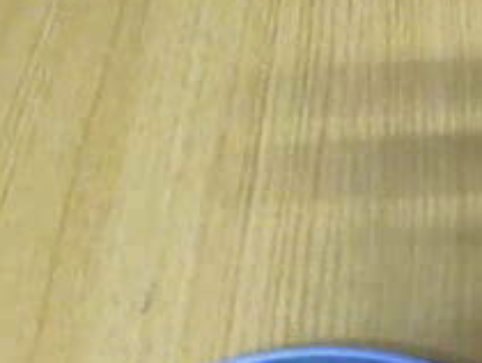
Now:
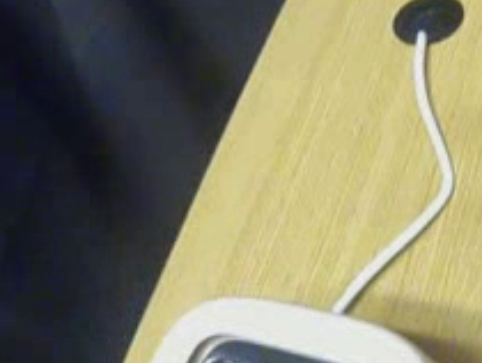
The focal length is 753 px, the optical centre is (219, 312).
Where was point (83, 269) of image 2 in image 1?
out of view
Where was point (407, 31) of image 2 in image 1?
out of view
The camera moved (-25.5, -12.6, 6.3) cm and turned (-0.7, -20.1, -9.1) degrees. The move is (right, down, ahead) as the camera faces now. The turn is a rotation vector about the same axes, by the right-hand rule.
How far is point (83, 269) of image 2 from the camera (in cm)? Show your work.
Match in image 1: out of view, so can't triangulate
Depth ≈ 89.6 cm
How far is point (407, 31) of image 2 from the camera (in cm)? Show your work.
Match in image 1: out of view, so can't triangulate
Depth ≈ 52.7 cm
